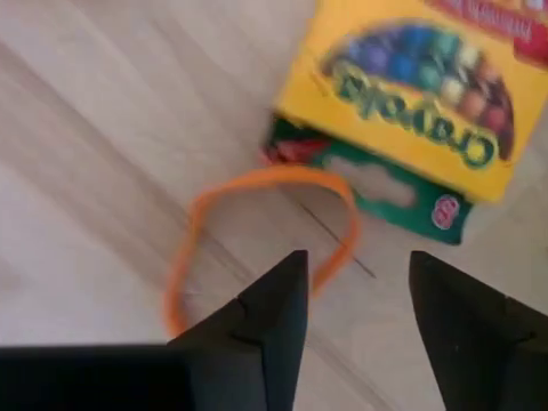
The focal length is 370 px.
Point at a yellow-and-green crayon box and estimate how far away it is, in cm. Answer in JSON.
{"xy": [424, 79], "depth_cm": 9.9}
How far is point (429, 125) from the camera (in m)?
0.10
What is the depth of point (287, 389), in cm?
7.7
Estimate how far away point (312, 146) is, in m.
0.10
